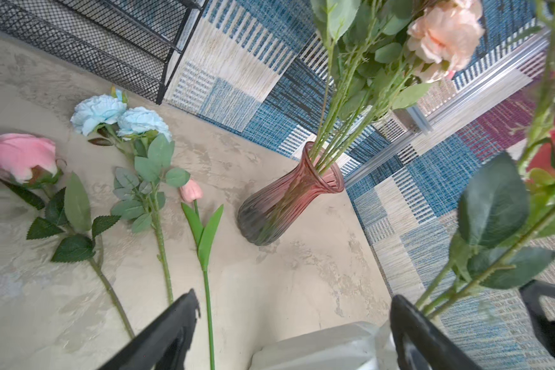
The lateral correction needed for the dark red vase @ (275, 206) is to the left.
Right now, the flower stem @ (92, 262) is 0.305 metres from the gripper tips.
Relative to my fingers, the pink tulip @ (190, 192) is on my left.
The fingertips would come level with the pink tulip @ (190, 192) after a forward move of 0.272 metres.
